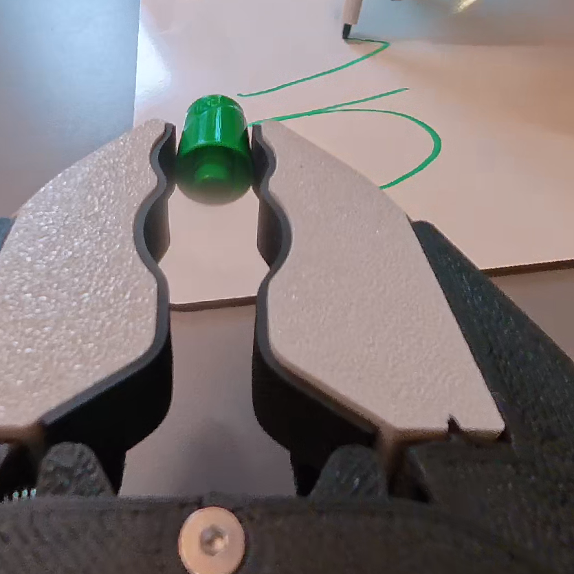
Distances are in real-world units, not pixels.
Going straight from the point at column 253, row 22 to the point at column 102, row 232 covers 217 millimeters.
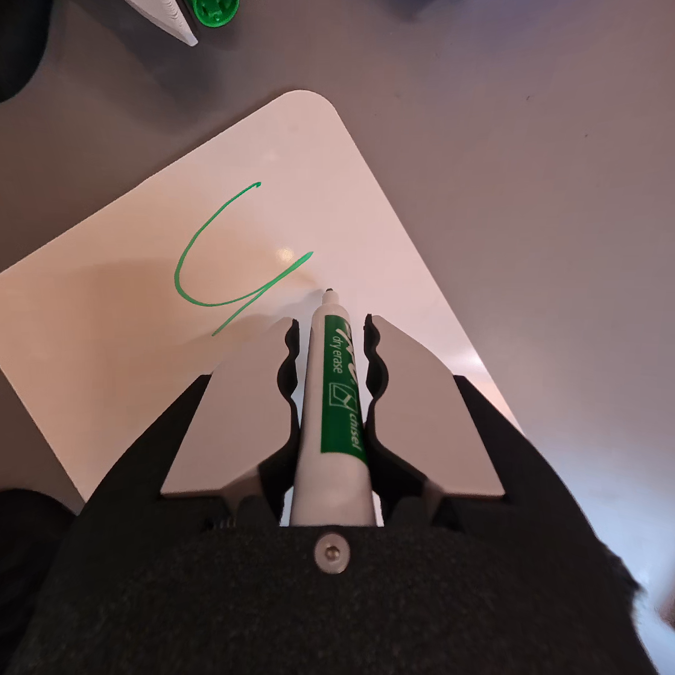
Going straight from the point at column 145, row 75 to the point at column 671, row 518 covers 379 millimeters.
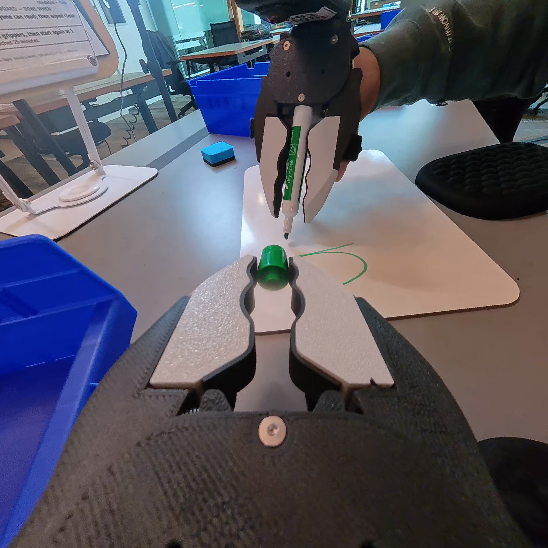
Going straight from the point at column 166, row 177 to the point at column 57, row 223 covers 177 millimeters.
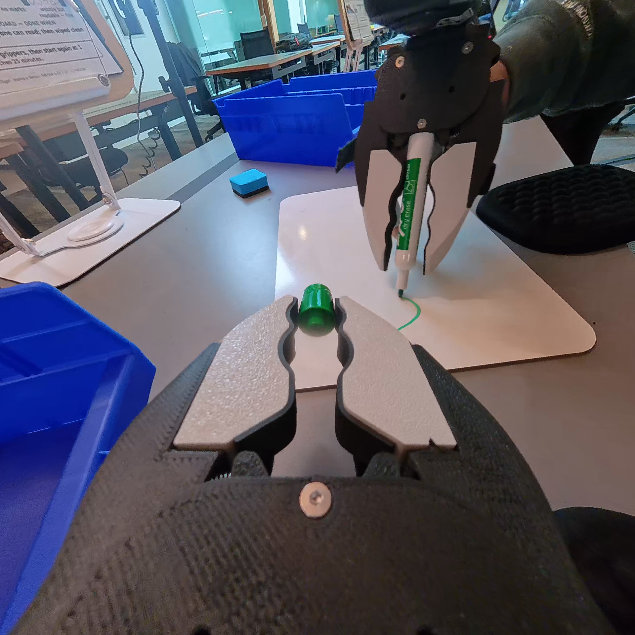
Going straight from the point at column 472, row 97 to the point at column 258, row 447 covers 230 millimeters.
